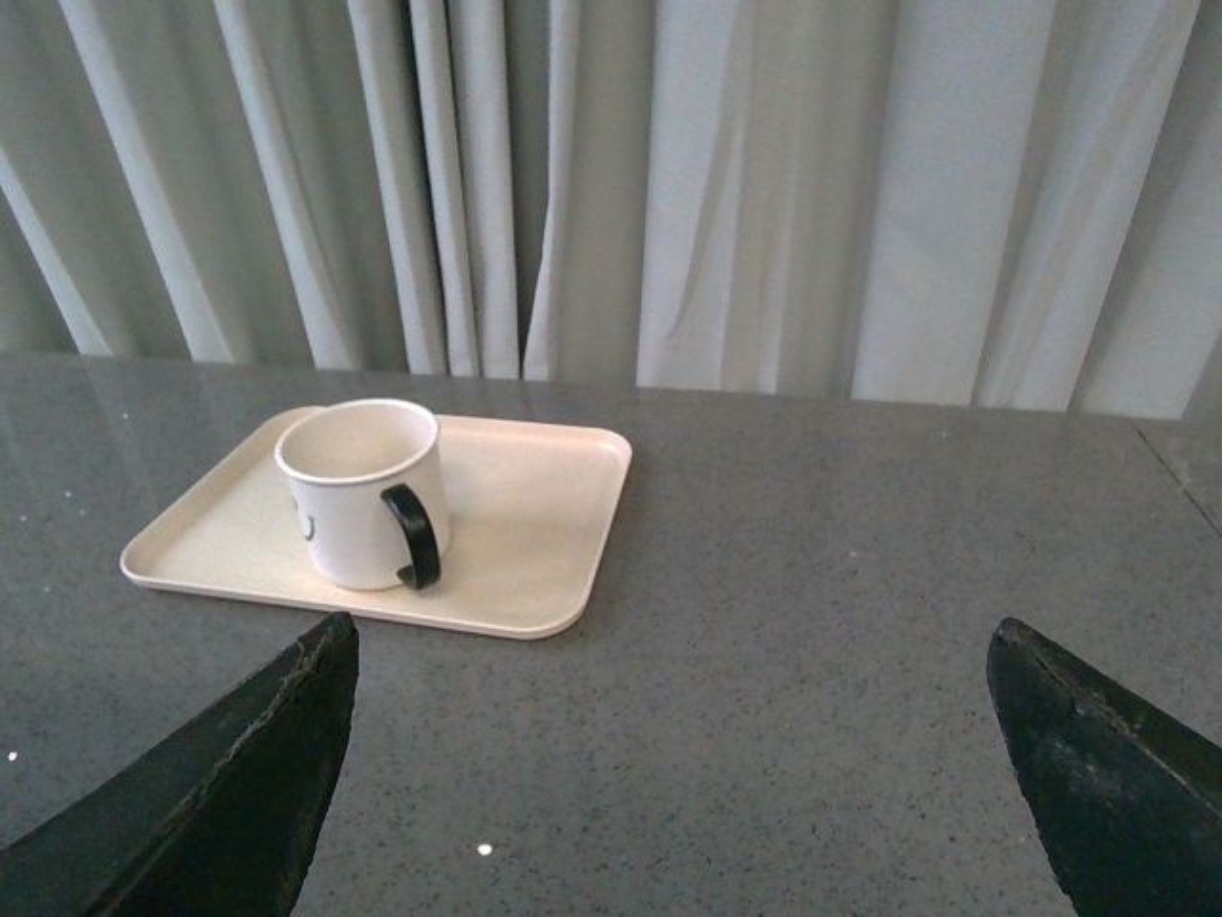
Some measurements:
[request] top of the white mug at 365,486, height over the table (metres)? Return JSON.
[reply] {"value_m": 0.076}
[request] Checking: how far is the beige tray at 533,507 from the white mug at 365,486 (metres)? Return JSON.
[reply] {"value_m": 0.121}
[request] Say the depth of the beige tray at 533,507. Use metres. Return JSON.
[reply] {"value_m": 0.478}
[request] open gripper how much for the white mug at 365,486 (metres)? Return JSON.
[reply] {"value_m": 0.076}
